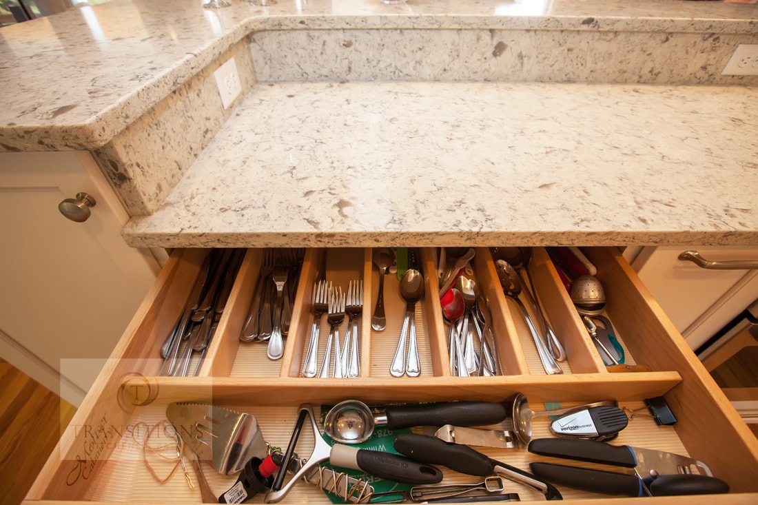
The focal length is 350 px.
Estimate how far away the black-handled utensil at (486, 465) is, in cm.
53.7
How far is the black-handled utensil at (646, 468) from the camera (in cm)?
54.1
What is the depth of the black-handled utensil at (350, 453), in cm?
52.6
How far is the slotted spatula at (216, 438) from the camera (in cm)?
56.7
